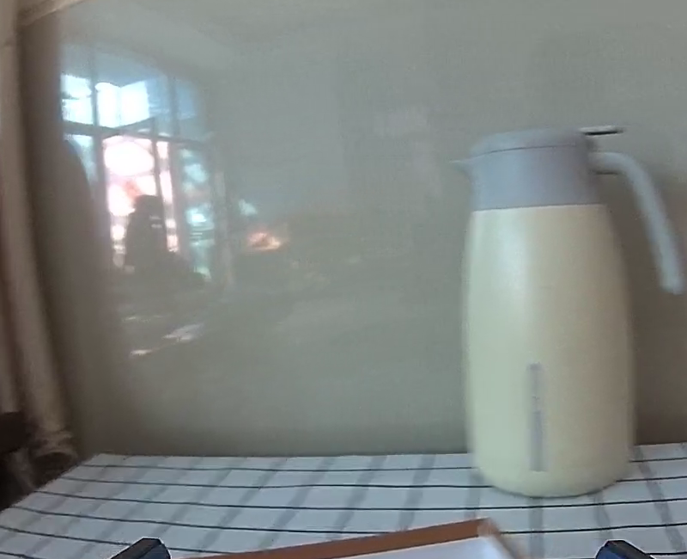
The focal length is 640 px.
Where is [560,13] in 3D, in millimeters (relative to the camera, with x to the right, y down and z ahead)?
(199, -261, 554)

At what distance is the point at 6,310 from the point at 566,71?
654mm

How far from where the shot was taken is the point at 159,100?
26.35 inches

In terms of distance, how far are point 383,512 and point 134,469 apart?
29.1 cm

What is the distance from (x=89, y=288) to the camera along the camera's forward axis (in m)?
0.710

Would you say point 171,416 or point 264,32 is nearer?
point 264,32

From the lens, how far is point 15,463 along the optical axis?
672 mm

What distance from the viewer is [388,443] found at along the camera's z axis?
24.63 inches

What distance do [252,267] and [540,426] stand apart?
1.110ft

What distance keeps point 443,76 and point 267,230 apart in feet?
0.753

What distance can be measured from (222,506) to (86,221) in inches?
15.05

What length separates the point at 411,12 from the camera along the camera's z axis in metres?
0.591

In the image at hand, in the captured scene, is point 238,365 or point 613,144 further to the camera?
point 238,365

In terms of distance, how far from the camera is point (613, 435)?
447 millimetres

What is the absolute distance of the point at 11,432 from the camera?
0.644m

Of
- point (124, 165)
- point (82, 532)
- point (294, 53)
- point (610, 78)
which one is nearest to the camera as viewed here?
point (82, 532)

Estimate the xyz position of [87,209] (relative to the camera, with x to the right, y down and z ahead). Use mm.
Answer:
(-295, -89, 704)

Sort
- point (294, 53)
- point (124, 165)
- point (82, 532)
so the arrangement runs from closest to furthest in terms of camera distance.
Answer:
point (82, 532) → point (294, 53) → point (124, 165)

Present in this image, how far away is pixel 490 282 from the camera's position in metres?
0.463

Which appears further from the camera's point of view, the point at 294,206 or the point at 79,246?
the point at 79,246

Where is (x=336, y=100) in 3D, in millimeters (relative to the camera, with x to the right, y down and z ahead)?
(-9, -177, 618)

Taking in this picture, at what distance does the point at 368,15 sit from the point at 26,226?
1.464ft

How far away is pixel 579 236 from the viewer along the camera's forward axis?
1.446ft
